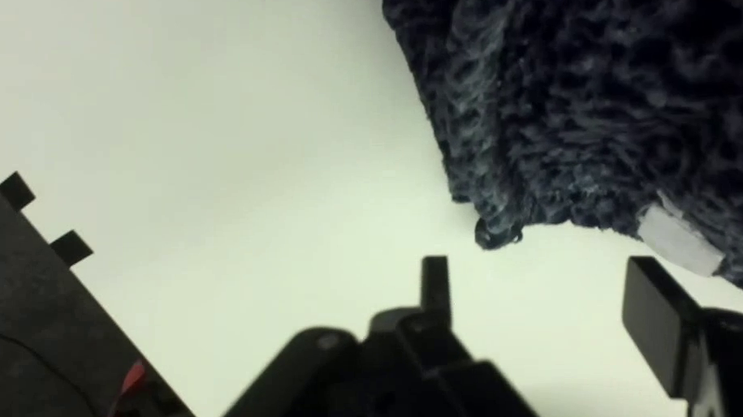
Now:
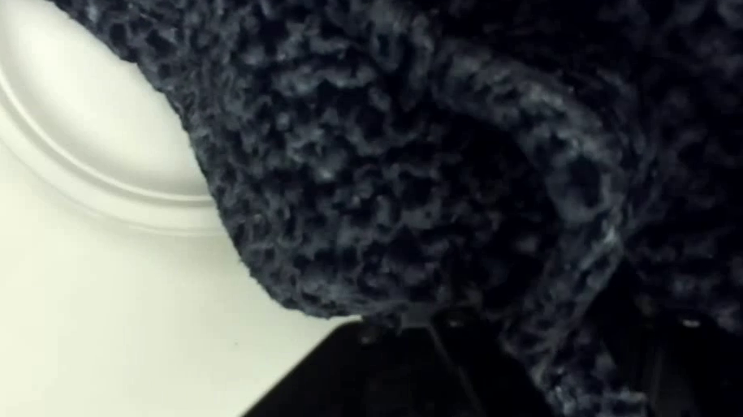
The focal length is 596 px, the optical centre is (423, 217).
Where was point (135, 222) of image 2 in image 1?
out of view
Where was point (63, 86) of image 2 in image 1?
out of view
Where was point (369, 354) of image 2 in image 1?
on the gripper
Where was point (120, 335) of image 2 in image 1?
out of view
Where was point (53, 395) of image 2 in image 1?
[107, 13]
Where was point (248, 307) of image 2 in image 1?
out of view
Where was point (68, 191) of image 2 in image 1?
out of view
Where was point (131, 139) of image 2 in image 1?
out of view
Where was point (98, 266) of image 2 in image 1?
out of view
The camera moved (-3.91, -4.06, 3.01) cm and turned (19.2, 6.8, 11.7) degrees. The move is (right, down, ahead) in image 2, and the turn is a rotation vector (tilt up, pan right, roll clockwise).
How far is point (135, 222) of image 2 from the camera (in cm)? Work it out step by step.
Match in image 1: out of view, so can't triangulate
Depth ≈ 23.6 cm
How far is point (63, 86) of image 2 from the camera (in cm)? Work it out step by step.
Match in image 1: out of view, so can't triangulate
Depth ≈ 22.7 cm
